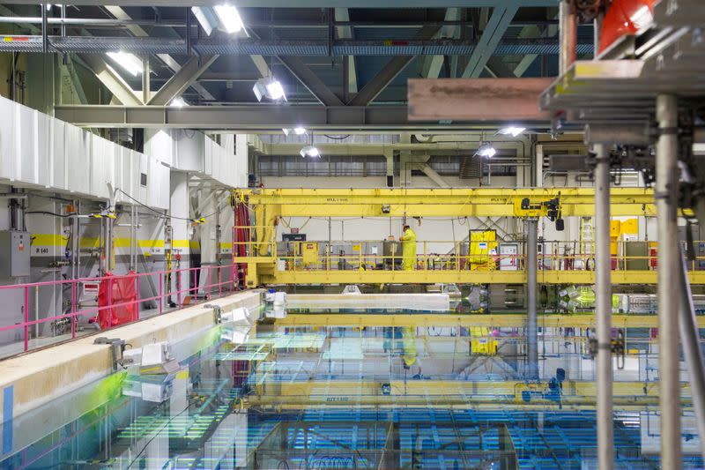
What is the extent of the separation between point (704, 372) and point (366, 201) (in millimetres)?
15485

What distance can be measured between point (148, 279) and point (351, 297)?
21.4ft

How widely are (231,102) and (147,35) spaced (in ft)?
19.7

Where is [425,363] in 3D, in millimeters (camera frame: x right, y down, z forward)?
(1212, 2144, 9539)

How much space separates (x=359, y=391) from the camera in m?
7.71

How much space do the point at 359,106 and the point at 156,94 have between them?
4457 millimetres

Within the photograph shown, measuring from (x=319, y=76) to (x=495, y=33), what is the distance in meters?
7.94

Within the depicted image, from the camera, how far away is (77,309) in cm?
1259

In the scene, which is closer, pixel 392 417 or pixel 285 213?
pixel 392 417

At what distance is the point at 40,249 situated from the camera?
1152cm

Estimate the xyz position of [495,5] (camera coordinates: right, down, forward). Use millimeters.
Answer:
(1946, -3114, 7777)

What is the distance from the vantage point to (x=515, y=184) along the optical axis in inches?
1125

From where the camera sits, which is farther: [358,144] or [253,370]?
[358,144]

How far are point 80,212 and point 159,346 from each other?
6242 millimetres

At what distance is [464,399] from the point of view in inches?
286

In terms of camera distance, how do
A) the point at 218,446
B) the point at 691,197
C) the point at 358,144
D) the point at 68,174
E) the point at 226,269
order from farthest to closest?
the point at 358,144 → the point at 226,269 → the point at 68,174 → the point at 218,446 → the point at 691,197

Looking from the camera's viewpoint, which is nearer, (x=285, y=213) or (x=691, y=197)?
(x=691, y=197)

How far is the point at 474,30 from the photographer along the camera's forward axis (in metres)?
9.99

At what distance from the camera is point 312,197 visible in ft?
60.4

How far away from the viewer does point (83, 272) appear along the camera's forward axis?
13.1 meters

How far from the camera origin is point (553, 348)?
11.0 metres

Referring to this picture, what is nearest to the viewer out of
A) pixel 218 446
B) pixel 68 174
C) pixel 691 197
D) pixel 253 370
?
pixel 691 197

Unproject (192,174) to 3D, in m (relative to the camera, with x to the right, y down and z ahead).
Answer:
(-4.83, -1.84, 17.28)
